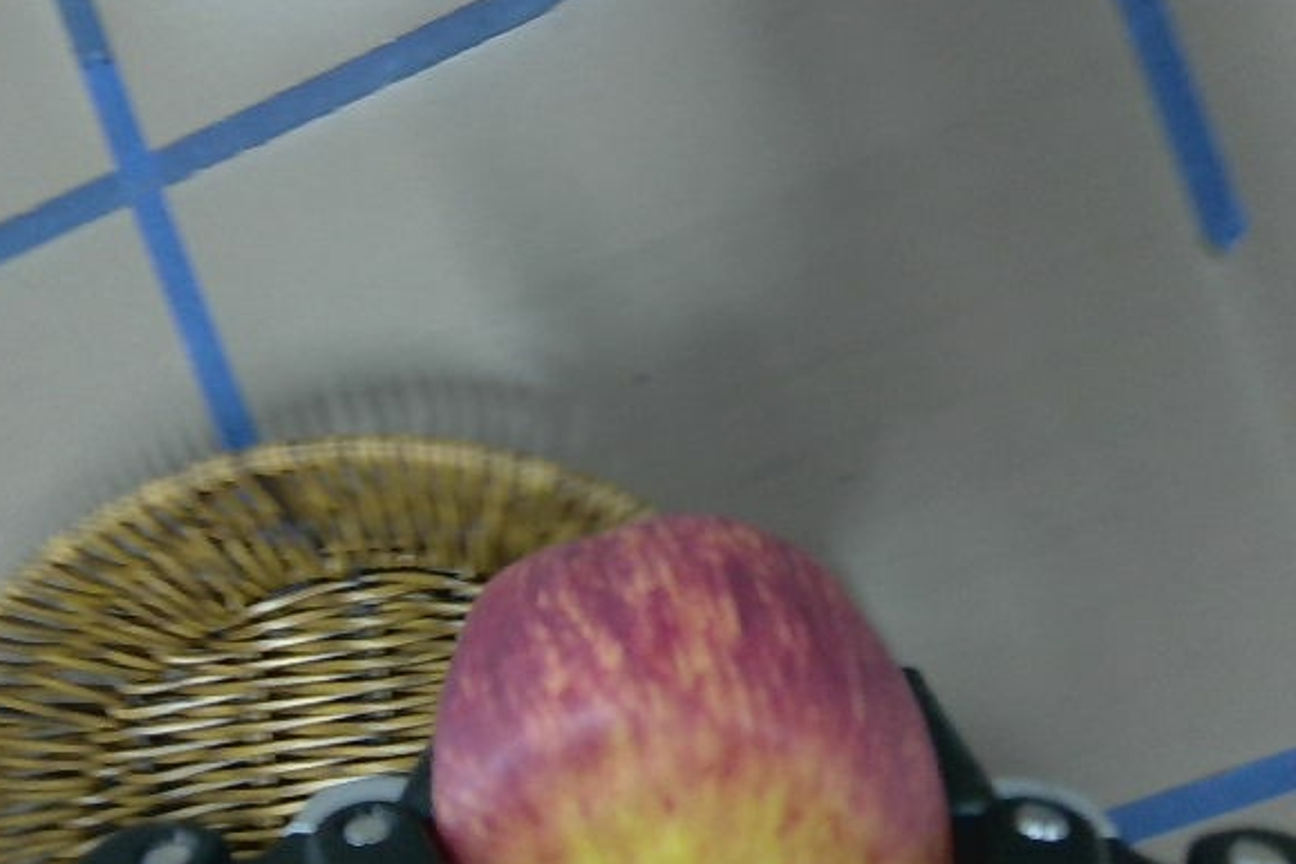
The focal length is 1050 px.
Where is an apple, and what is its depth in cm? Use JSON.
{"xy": [681, 735], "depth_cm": 10.4}
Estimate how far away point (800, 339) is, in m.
0.26
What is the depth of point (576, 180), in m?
0.27
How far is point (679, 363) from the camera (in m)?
0.27
